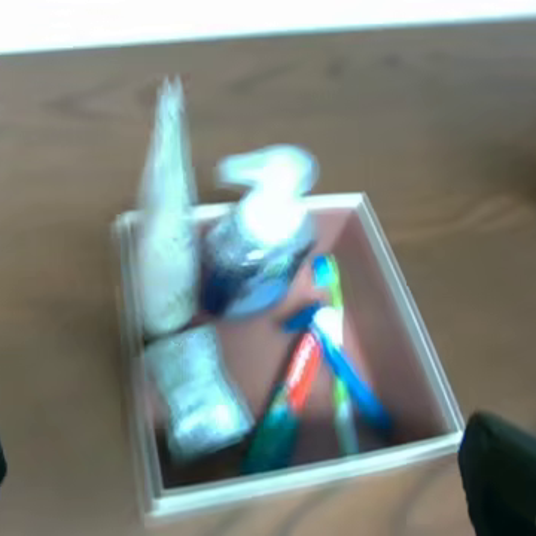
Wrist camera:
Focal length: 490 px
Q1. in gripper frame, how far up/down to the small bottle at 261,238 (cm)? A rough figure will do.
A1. down by 5

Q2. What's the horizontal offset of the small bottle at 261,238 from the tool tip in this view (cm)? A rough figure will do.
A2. right by 3

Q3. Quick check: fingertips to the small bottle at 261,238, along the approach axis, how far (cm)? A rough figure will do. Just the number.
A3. 22

